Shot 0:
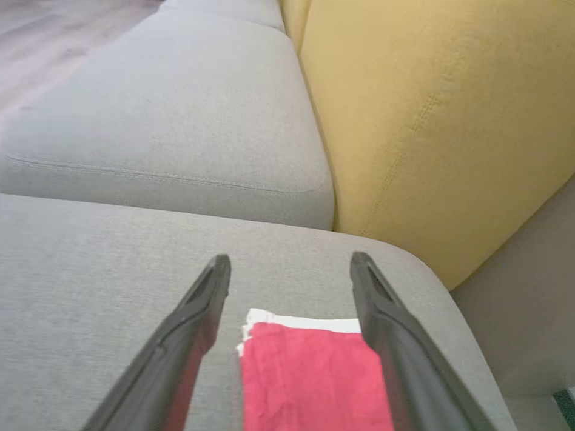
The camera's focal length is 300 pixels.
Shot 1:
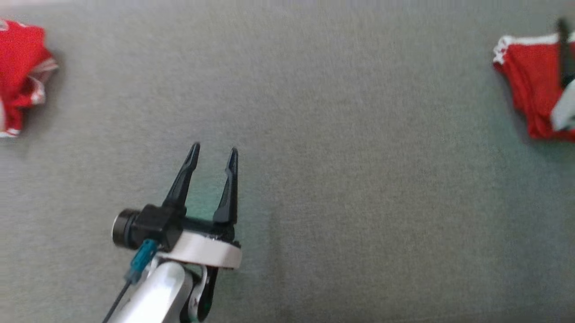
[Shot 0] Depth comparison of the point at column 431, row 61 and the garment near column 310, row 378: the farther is the point at column 431, row 61.
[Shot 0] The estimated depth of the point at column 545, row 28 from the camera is 326 mm.
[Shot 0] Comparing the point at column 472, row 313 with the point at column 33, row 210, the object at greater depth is the point at column 472, row 313.
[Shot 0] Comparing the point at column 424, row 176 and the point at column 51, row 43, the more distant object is the point at column 51, row 43.
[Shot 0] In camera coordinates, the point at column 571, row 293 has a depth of 455 mm.
